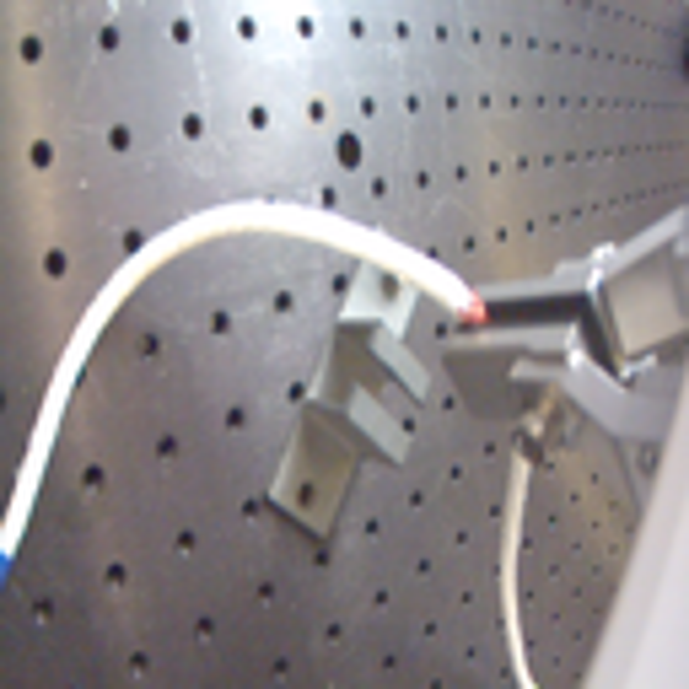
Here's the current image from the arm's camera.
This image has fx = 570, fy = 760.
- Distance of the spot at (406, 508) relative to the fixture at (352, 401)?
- Around 2.7 in.
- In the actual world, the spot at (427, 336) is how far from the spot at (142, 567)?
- Around 5.3 in.
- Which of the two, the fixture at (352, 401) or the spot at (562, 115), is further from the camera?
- The spot at (562, 115).
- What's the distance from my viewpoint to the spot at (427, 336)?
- Around 9.4 in.
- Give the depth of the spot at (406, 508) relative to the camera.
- Around 9.2 in.
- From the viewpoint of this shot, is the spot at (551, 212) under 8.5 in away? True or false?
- False.
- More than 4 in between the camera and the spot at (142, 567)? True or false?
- True.
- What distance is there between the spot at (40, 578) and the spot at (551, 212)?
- Around 10.6 in.
